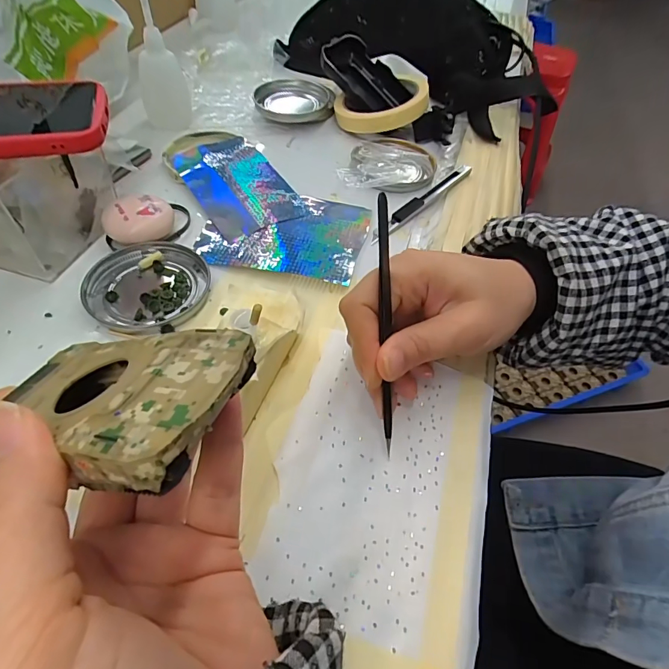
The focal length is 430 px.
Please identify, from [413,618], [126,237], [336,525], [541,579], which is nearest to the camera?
[413,618]

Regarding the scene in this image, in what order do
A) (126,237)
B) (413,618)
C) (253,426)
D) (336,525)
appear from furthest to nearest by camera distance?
(126,237) → (253,426) → (336,525) → (413,618)

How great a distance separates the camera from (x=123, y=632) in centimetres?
9.4

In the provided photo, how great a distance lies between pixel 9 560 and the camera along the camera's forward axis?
8.8 cm

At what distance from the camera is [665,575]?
22.1 cm

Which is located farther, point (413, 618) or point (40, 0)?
point (40, 0)

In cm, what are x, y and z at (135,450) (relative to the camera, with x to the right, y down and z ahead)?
(-4.6, 2.7, 9.8)

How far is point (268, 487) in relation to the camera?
214 mm

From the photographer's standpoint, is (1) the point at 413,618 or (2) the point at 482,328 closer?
(1) the point at 413,618

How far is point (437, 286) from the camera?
0.220 meters

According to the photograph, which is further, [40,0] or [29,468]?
[40,0]

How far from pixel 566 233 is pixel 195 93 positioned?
43.7 centimetres

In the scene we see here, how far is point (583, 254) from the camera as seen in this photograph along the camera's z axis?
0.819 feet

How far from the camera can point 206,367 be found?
4.65 inches

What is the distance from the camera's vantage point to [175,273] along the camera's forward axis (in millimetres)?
303

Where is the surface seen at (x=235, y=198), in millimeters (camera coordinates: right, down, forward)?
(-81, -111, 350)

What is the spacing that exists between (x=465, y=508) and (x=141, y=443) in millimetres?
174

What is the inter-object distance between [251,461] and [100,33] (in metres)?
0.398

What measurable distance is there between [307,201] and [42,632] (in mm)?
331

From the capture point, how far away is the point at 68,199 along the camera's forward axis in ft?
0.947

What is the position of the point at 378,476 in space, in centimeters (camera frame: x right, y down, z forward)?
(2.3, 7.4, 22.3)

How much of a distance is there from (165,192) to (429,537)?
330 millimetres

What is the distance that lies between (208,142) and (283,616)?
0.388m
